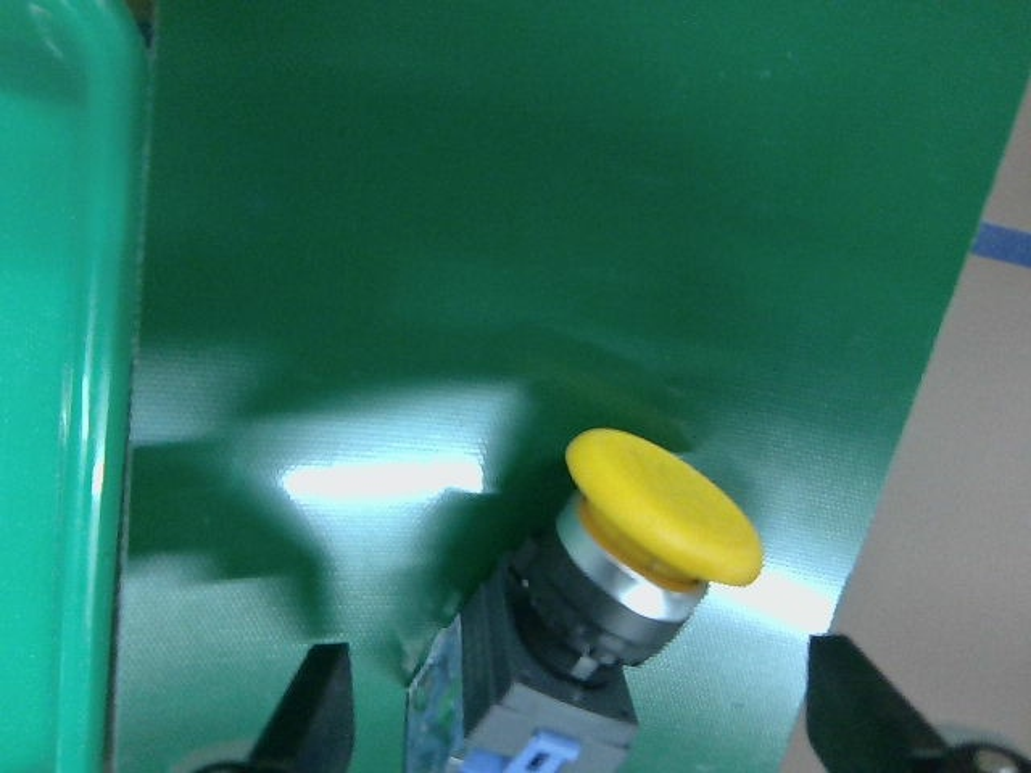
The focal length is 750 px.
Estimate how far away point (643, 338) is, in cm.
14.0
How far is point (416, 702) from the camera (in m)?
0.148
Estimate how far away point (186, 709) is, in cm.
15.0
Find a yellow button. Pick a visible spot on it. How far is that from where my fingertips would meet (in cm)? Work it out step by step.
Where the fingertips would meet: at (573, 656), depth: about 16.0 cm
Yellow button: at (653, 511), depth: about 12.0 cm
Forward = object depth - fingertip depth = 12.0 - 16.0 = -4.0 cm
Right of the fingertips: about 1.0 cm
Down from the fingertips: about -3.8 cm
Straight-line distance = sqrt(forward^2 + right^2 + down^2) = sqrt((-4.0)^2 + 1.0^2 + (-3.8)^2) = 5.6 cm
